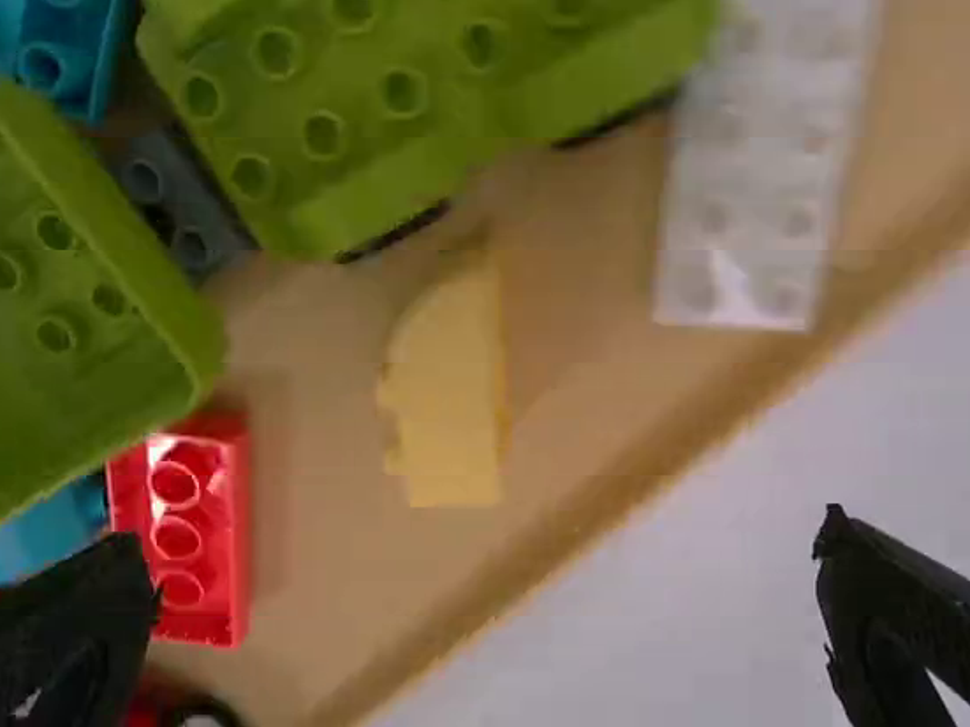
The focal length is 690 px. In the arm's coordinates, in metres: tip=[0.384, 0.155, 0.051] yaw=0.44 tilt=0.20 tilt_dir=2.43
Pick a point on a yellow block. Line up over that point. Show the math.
Yellow block: pixel (451, 384)
Where the gripper would land: (502, 423)
Gap right in the image ≈ -0.010 m
Gap up in the image ≈ 0.008 m
Image right, in the arm's axes = (cos(yaw), sin(yaw)) = (cos(0.44), sin(0.44)) = (0.905, 0.426)
Image up, in the arm's axes = (-sin(yaw), cos(yaw)) = (-0.426, 0.905)
Move = gap right × image right + gap up × image up = -0.010 × (0.905, 0.426) + 0.008 × (-0.426, 0.905) = (-0.012, 0.003) m
Target = tip + move = (0.384, 0.155) + (-0.012, 0.003) = (0.372, 0.158) m
Length of the move = √((-0.012)² + 0.003²) = 0.012 m
Already lined up (within 0.02 m)? 0.012 < 0.02, so yes
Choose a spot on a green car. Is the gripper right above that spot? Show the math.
Green car: pixel (412, 43)
Where the gripper would land: (502, 423)
Gap right in the image ≈ -0.016 m
Gap up in the image ≈ 0.072 m
Image right, in the arm's axes = (cos(yaw), sin(yaw)) = (cos(0.44), sin(0.44)) = (0.905, 0.426)
Image up, in the arm's axes = (-sin(yaw), cos(yaw)) = (-0.426, 0.905)
Move = gap right × image right + gap up × image up = -0.016 × (0.905, 0.426) + 0.072 × (-0.426, 0.905) = (-0.045, 0.058) m
Target = tip + move = (0.384, 0.155) + (-0.045, 0.058) = (0.339, 0.213) m
Length of the move = √((-0.045)² + 0.058²) = 0.073 m
Lined up (within 0.02 m)? 0.073 ≥ 0.02, so no
